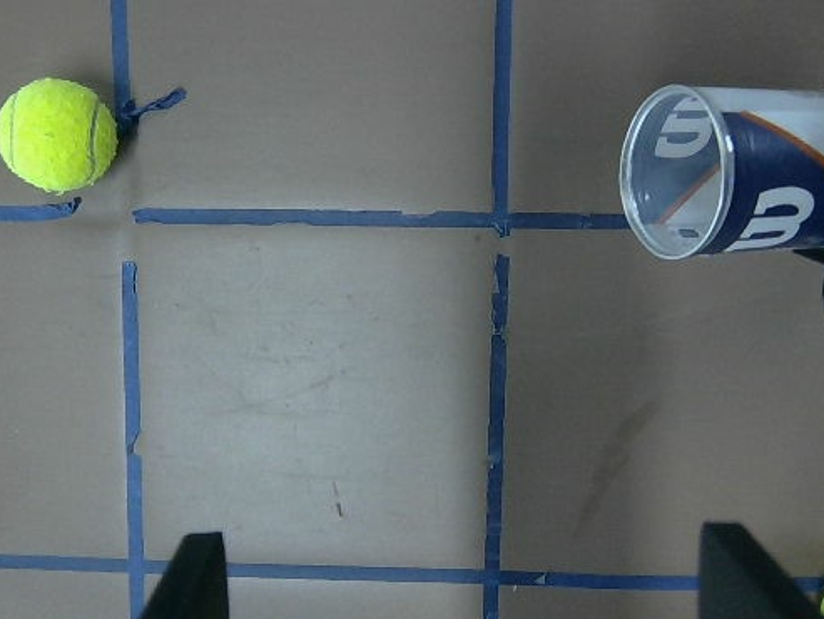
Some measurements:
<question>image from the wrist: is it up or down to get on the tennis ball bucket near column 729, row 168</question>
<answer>Up</answer>
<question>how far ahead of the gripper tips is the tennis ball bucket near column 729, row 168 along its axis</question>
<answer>Around 158mm</answer>
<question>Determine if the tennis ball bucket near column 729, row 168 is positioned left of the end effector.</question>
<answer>Nope</answer>
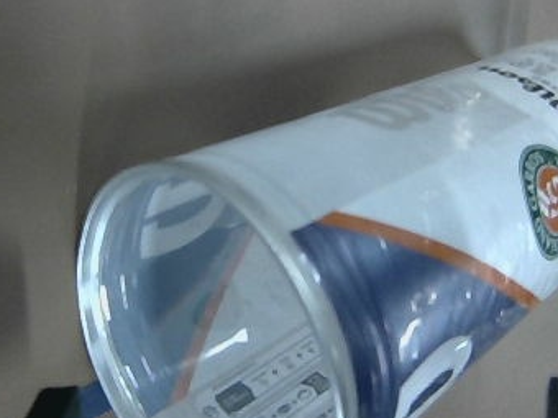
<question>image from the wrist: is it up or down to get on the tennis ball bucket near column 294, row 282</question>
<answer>Up</answer>
